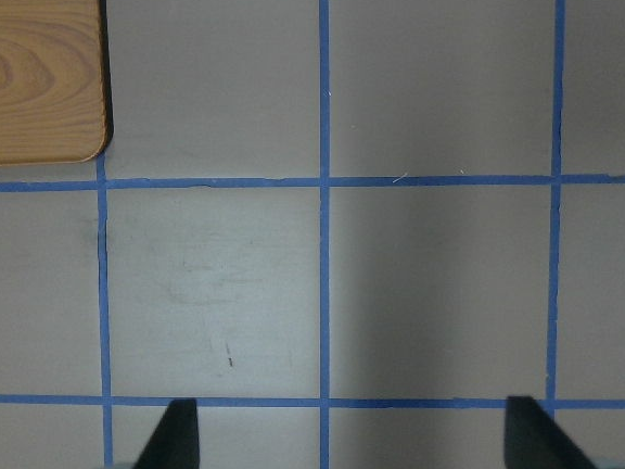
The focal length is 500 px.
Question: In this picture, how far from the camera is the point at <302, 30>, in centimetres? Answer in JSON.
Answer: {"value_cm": 52.0}

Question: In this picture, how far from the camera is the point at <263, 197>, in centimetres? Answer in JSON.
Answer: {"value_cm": 53.4}

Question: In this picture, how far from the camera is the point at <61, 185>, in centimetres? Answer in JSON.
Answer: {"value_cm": 54.1}

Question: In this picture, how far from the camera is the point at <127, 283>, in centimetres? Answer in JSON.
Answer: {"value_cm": 54.6}

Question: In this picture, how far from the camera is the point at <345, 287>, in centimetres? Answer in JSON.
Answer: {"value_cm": 53.7}

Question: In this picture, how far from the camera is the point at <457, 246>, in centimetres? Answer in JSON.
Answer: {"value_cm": 53.0}

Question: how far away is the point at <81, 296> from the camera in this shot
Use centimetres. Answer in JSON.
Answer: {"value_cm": 54.9}

